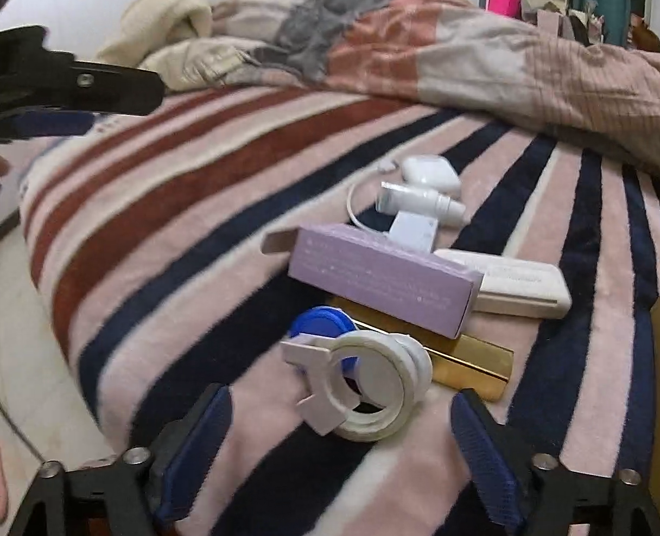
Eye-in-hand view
1. Tell me the distance from the camera to the blue cap located at (317,320).
13.6 centimeters.
2. What's the distance to the gold bar located at (474,353) from the camera position?
12.8 centimeters.
3. What's the length of the vector from the blue cap located at (317,320) to the white earbud case located at (431,171)?
17.3 centimeters.
